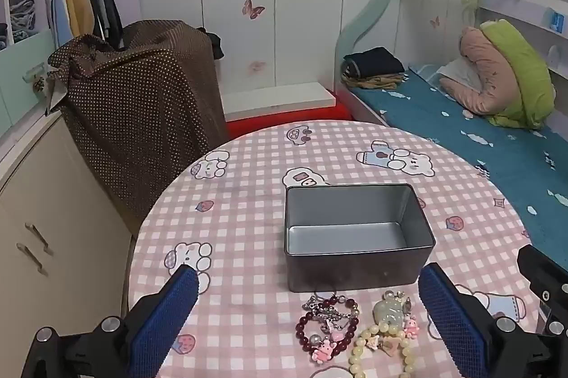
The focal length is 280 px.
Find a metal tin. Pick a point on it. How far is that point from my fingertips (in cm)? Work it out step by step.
Where the fingertips would meet: at (311, 262), depth ≈ 13.1 cm
Metal tin: at (349, 236), depth ≈ 33.9 cm
Forward = object depth - fingertip depth = 33.9 - 13.1 = 20.8 cm
Right of the fingertips ≈ 4.6 cm
Down from the fingertips ≈ 2.3 cm
Total distance = √(forward² + right² + down²) = √(20.8² + 4.6² + 2.3²) = 21.4 cm
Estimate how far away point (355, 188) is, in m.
0.31
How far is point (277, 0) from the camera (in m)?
1.28
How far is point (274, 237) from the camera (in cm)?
33.9
